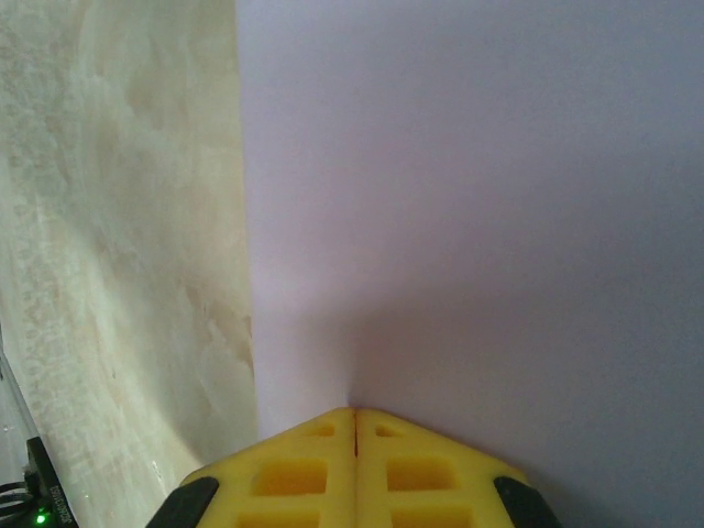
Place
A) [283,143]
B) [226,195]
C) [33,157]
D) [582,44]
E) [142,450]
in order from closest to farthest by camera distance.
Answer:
[582,44] → [283,143] → [226,195] → [142,450] → [33,157]

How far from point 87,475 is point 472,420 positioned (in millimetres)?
323

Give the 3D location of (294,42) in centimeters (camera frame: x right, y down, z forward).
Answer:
(-1.2, -4.9, 9.3)

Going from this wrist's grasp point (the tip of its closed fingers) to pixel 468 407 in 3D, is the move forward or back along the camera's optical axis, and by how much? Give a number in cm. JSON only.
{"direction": "back", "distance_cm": 1.7}

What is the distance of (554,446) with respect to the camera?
6.6 cm

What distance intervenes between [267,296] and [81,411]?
0.25 metres

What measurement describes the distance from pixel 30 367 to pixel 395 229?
46.7cm

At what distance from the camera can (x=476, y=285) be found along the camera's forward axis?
0.07m

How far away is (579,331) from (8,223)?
47.1 centimetres

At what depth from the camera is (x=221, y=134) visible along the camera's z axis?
0.12m

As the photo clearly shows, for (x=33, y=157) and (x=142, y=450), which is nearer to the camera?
(x=142, y=450)

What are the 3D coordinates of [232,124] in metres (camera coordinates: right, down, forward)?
(-0.032, -0.039, 0.116)

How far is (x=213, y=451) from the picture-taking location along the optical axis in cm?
15.1

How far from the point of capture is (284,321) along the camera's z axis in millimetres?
110

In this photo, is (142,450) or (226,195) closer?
(226,195)

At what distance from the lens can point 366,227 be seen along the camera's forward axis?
0.09 meters

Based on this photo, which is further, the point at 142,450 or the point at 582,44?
the point at 142,450

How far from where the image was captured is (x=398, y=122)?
77mm

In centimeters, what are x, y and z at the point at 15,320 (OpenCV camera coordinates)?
(-33.8, 5.2, 43.0)

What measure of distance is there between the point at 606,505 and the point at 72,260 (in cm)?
27.6

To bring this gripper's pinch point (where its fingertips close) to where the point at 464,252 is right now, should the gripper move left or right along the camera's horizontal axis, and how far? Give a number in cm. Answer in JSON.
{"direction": "right", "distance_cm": 1.8}

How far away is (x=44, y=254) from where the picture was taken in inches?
11.69

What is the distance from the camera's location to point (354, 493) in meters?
0.06

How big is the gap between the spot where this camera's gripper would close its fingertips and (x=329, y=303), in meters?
0.03

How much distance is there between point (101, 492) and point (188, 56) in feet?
0.92

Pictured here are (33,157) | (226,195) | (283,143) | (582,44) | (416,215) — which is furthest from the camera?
(33,157)

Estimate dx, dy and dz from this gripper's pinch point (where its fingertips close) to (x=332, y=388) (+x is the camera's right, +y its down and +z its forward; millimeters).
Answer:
(-5, -8, 7)
